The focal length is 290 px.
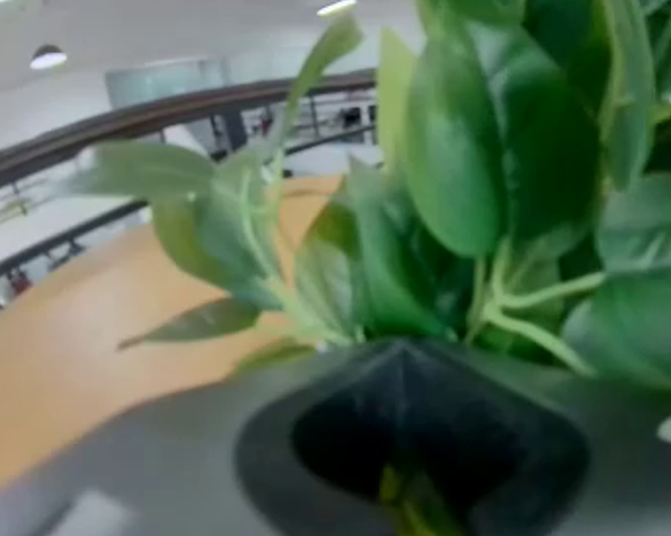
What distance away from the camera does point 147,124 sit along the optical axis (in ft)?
2.014

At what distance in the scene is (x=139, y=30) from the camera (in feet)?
10.472

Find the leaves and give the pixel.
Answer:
[552,163]

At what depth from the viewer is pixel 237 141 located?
789 millimetres

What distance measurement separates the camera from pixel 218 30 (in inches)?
152.82
